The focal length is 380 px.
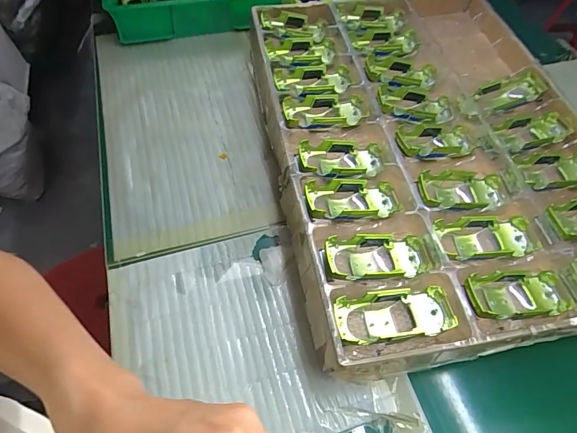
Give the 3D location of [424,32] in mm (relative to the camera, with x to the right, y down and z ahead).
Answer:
(263, -356, 734)

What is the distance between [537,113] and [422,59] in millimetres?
205

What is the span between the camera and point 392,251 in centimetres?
48.5

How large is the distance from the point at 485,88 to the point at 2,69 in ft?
5.479

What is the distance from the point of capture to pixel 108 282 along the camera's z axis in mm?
515

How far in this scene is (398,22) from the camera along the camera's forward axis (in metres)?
0.733

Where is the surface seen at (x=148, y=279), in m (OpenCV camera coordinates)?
(-0.191, 0.086, 0.520)

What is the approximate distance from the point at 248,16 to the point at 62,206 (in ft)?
4.016

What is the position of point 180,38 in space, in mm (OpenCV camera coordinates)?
(-227, -373, 795)

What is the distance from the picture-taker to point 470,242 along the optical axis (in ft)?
1.656

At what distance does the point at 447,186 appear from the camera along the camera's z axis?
546mm

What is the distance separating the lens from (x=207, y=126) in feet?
2.209

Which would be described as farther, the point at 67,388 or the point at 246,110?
the point at 246,110

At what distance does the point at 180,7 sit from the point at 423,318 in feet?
2.338

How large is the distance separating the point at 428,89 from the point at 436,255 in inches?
12.69

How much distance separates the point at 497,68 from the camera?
710mm

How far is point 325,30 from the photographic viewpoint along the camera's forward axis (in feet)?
2.382

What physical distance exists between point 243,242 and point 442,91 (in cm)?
41.4

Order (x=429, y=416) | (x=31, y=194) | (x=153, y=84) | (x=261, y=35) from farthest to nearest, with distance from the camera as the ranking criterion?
1. (x=31, y=194)
2. (x=153, y=84)
3. (x=261, y=35)
4. (x=429, y=416)

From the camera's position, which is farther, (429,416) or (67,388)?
(429,416)

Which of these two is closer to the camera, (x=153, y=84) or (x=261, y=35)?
(x=261, y=35)

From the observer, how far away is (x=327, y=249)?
45.3 centimetres

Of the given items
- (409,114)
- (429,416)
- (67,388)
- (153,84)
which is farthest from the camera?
(153,84)
